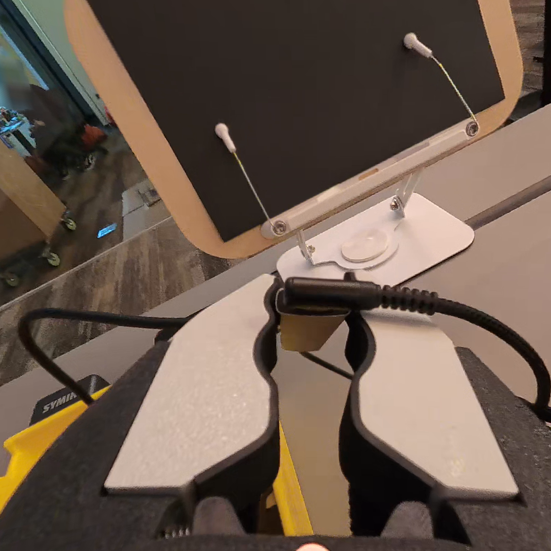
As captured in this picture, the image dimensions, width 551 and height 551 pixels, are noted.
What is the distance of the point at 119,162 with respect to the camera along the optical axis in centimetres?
486.1

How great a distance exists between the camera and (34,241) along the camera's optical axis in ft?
9.630

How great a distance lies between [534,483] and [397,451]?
23 mm

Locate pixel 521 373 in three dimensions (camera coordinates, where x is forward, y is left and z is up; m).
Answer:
(0.285, -0.203, -0.081)

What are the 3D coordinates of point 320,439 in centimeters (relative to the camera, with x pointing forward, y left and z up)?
(31.9, -4.1, -14.4)

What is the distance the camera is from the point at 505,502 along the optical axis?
0.055 m

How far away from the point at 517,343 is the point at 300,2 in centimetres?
31.7

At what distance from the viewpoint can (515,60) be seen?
335 millimetres

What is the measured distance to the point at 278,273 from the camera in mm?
524

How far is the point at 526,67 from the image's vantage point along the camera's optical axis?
7.600 ft

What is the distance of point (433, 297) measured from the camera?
99mm

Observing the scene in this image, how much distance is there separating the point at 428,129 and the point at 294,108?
4.73 inches

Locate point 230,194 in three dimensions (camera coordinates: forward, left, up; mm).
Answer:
(337, 35, 67)

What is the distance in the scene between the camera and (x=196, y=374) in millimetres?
85

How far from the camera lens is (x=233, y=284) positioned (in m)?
0.553
